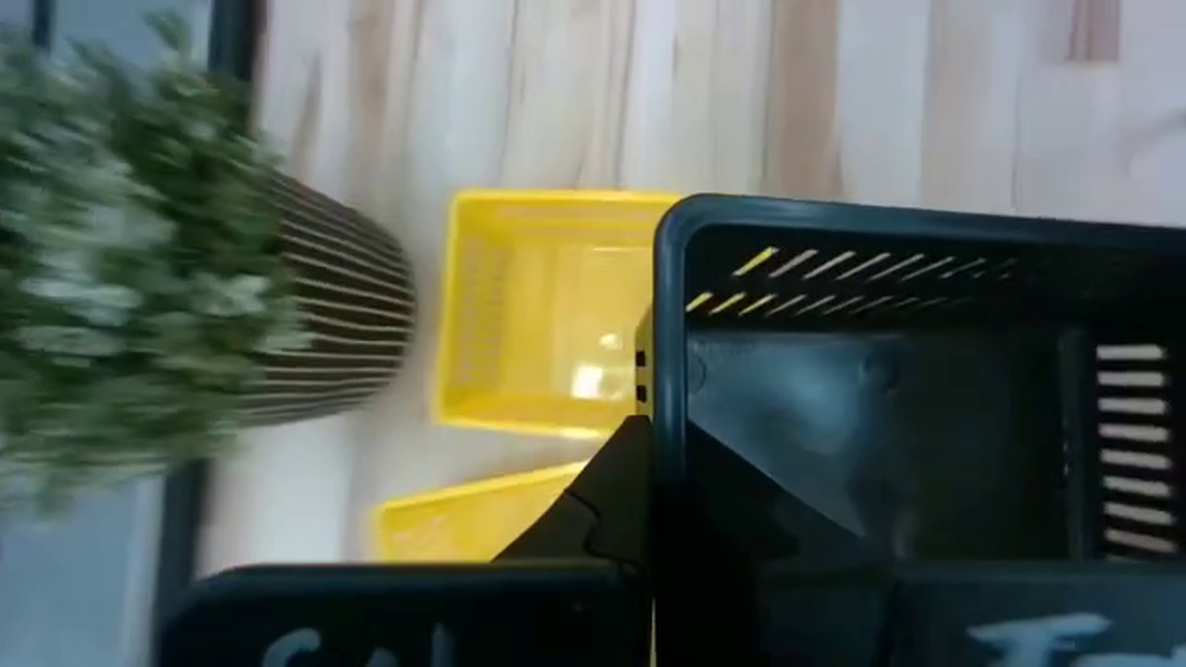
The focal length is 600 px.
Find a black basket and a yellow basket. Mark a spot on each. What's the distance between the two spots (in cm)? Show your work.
Black basket: at (908, 362), depth ≈ 16.4 cm
Yellow basket: at (549, 249), depth ≈ 33.9 cm
Gap across the image ≈ 12.7 cm
Depth gap = 33.9 - 16.4 = 17.5 cm
Distance = √(gap across the image² + depth gap²) = √(12.7² + 17.5²) = 21.6 cm
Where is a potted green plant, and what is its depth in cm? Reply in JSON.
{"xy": [208, 288], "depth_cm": 19.2}
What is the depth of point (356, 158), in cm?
36.5
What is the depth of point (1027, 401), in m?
0.168
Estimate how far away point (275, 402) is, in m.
0.246
